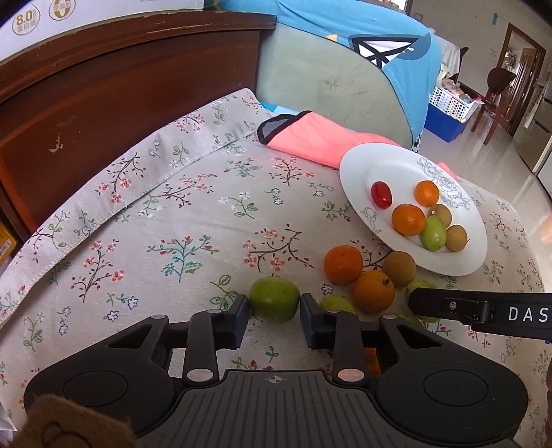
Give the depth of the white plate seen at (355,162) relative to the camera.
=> Maybe 10.9 in.
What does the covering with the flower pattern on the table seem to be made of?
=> Fabric or cloth
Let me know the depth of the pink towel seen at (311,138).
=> Close to 11.6 in.
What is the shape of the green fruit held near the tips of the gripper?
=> It is roughly round, like a small ball.
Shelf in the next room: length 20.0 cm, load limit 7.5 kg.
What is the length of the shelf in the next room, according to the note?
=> 20.0 cm
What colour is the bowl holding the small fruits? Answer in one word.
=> White
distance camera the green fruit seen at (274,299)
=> 5.6 in.
